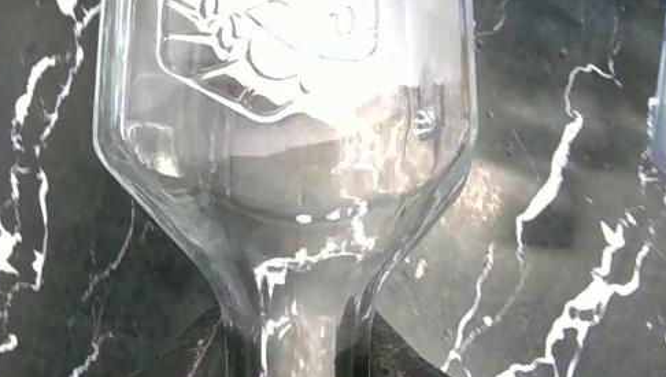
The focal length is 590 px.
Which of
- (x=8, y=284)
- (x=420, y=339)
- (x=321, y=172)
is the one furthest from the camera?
(x=420, y=339)

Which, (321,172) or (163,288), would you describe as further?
(163,288)

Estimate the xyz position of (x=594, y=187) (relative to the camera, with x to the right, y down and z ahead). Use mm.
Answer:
(108, 0, 251)

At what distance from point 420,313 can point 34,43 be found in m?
0.177

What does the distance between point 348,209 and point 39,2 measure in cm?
16.6

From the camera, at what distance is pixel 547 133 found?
0.810 feet

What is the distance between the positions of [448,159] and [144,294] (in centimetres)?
14.9

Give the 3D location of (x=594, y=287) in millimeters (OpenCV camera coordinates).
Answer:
(111, 42, 253)

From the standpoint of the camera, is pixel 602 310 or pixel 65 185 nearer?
pixel 65 185

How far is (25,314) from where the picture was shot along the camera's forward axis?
212mm

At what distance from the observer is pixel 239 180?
100 millimetres

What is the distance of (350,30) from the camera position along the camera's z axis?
105 millimetres

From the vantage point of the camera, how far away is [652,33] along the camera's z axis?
0.833 ft

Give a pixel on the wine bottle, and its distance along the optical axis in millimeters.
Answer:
[287, 89], 101 millimeters

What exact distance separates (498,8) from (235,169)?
176 mm

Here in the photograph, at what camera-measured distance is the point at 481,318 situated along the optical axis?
244mm

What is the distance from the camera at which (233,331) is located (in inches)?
4.28

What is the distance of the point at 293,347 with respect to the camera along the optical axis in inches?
4.13
